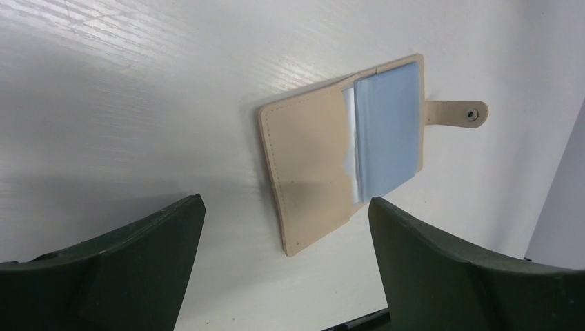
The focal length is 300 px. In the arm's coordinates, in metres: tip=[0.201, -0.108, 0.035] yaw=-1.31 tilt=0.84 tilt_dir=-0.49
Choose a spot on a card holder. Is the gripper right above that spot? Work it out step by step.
Card holder: pixel (310, 136)
Going straight down, the gripper lands at: (254, 182)
Offset right in the image ≈ 0.040 m
Offset up in the image ≈ 0.022 m
Image right, in the arm's axes = (cos(yaw), sin(yaw)) = (cos(-1.31), sin(-1.31)) = (0.258, -0.966)
Image up, in the arm's axes = (-sin(yaw), cos(yaw)) = (0.966, 0.258)
Move = offset right × image right + offset up × image up = 0.040 × (0.258, -0.966) + 0.022 × (0.966, 0.258) = (0.032, -0.033) m
New position = tip + move = (0.201, -0.108) + (0.032, -0.033) = (0.233, -0.141) m
Length of the move = √(0.032² + (-0.033)²) = 0.046 m
Lined up (within 0.02 m)? 0.046 ≥ 0.02, so no
